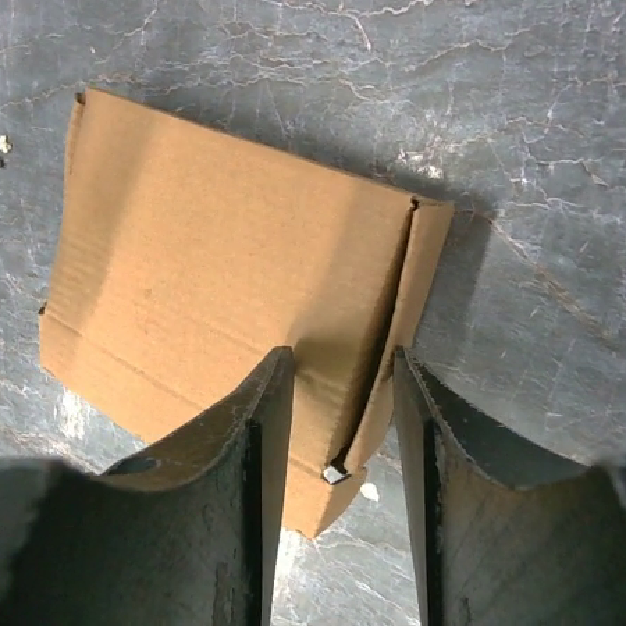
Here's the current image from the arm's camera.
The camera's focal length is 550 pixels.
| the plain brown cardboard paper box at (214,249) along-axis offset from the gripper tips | 0.03 m |
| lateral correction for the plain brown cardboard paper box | left 0.04 m |
